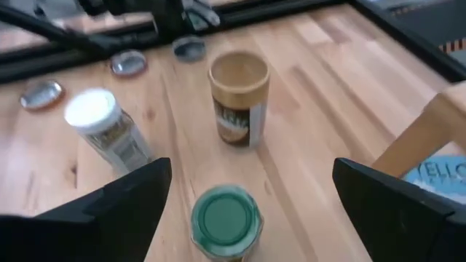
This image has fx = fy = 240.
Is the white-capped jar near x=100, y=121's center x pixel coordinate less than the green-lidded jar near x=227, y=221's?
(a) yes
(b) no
a
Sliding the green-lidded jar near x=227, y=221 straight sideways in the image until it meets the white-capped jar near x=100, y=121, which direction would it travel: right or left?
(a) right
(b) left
b
